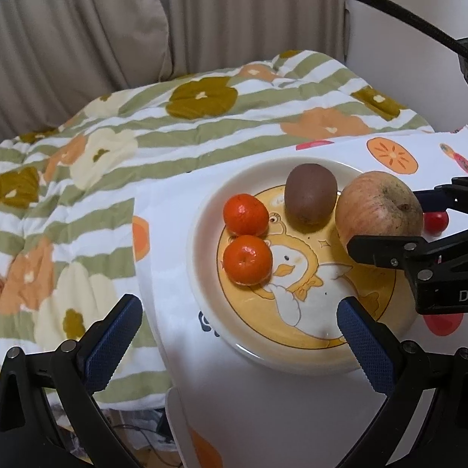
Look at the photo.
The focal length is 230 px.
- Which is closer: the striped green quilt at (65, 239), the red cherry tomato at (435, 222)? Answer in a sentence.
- Of the striped green quilt at (65, 239) and the red cherry tomato at (435, 222), the shallower in depth is the red cherry tomato.
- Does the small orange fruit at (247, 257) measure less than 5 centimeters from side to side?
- yes
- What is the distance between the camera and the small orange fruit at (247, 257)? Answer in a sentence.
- The distance between the lens and the small orange fruit at (247, 257) is 16.2 centimeters.
